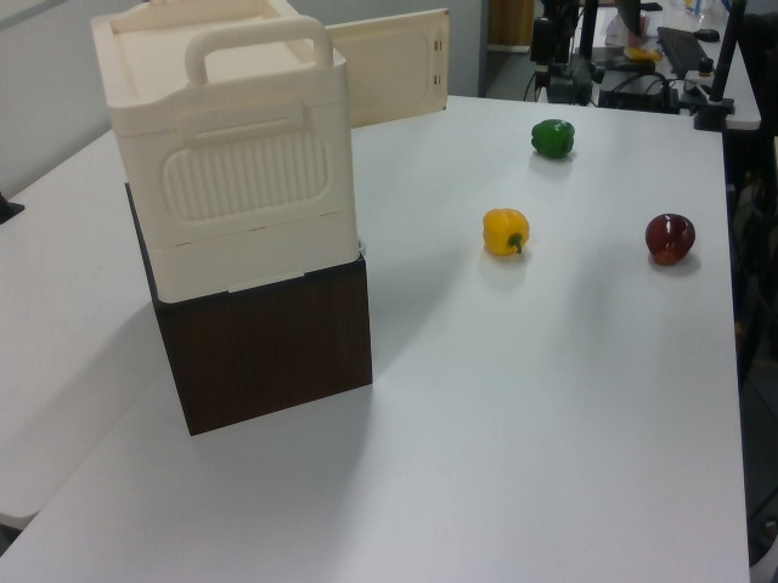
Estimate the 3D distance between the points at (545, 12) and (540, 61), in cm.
6.7
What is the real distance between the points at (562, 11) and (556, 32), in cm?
3.0
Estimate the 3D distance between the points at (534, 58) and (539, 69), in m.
0.029
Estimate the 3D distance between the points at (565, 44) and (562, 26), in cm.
8.7
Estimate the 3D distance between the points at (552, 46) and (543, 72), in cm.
3.7
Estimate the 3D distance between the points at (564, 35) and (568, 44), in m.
0.014
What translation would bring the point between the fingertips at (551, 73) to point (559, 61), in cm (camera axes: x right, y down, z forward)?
2.0, -2.8, 2.8
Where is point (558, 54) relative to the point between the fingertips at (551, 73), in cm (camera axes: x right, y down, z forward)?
1.6, -3.7, 2.2
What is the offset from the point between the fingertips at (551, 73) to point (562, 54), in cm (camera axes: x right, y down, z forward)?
2.1, -3.6, 2.0
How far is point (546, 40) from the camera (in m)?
1.041
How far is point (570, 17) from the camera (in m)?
1.085
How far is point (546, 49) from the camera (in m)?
1.047
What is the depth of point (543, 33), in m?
1.037
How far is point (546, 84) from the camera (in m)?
1.103
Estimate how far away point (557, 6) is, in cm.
104.0
